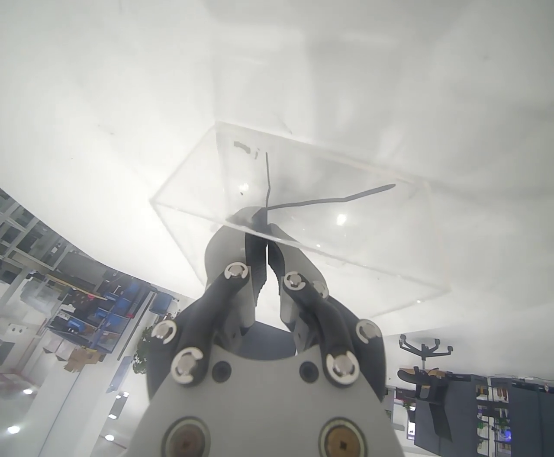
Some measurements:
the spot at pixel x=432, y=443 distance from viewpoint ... 244 centimetres.
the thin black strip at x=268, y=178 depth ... 10 centimetres.
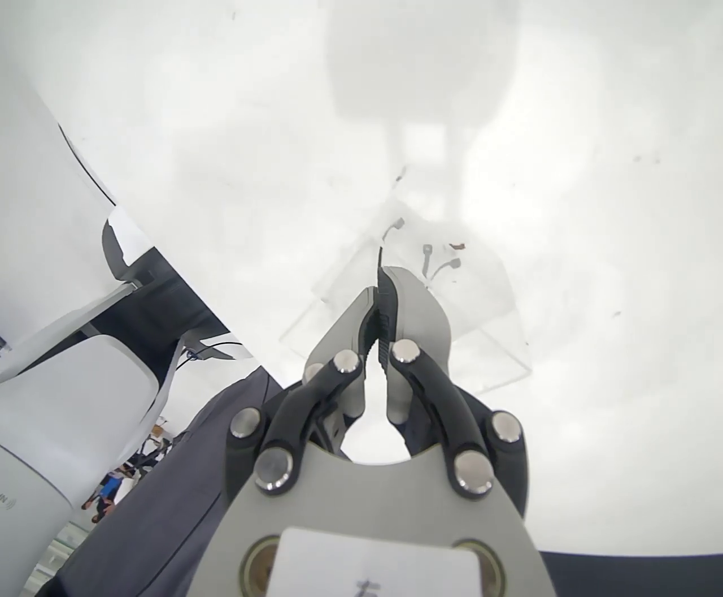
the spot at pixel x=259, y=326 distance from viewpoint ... 22 centimetres.
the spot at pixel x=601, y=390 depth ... 16 centimetres.
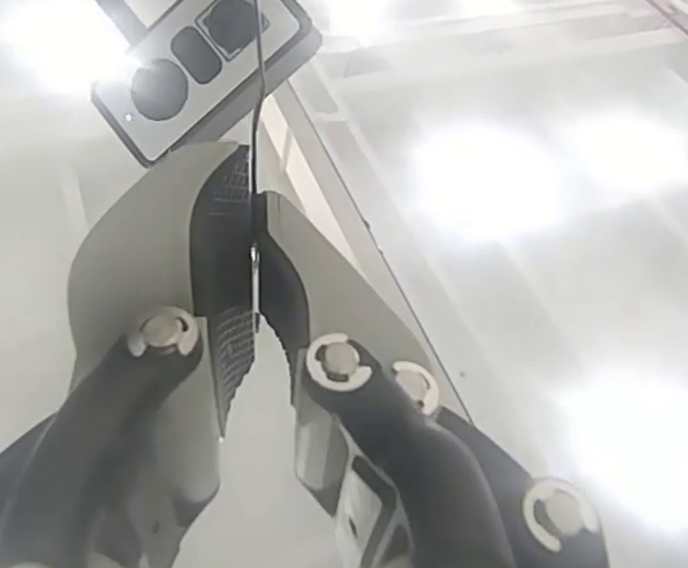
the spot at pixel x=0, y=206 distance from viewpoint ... 411 centimetres.
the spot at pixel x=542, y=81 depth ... 543 centimetres.
